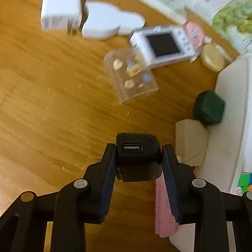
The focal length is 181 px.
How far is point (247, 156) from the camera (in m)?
0.287
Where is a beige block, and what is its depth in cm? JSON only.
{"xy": [190, 141], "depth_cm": 21.7}
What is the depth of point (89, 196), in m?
0.070
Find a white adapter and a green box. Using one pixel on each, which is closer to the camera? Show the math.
White adapter: pixel (60, 8), depth ~ 19.0 cm
Green box: pixel (208, 108), depth ~ 22.2 cm
Comparison: 19.0 < 22.2
Closer to the camera: white adapter
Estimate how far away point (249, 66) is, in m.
0.215
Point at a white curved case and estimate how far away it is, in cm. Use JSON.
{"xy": [108, 20], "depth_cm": 22.2}
